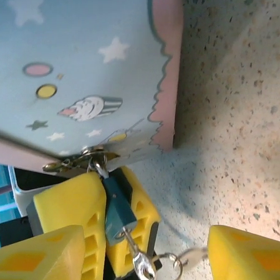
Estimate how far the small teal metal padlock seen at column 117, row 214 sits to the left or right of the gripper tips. From here, 1.2 cm to the left.
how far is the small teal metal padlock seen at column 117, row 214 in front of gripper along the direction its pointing It's 1.4 cm.
